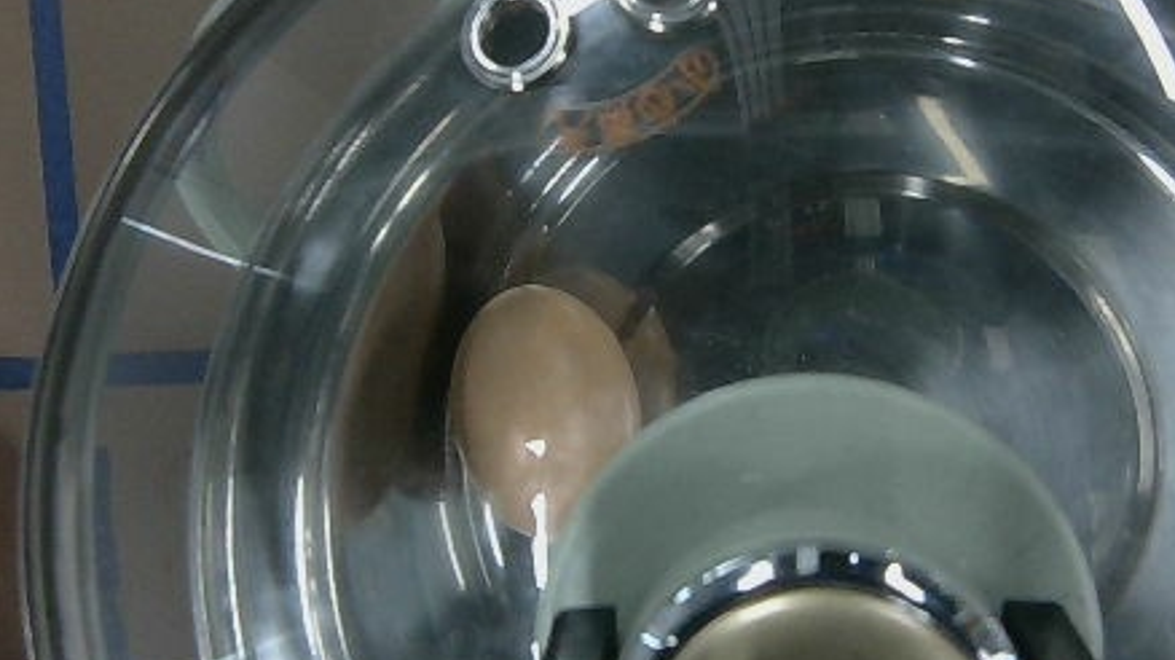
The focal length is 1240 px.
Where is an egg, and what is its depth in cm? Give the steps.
Pixel: (543, 387)
Opposite edges: (473, 479), (600, 317)
Size in the image = √((600 - 473)² + (479 - 317)²) = 206 px
Real size ≈ 4.4 cm
Depth = focal length × real size / size in the image = 1240 × 4.4 / 206 = 26.5 cm
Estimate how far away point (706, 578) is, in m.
0.14
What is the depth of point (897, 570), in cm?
14.0
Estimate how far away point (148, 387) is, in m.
0.21
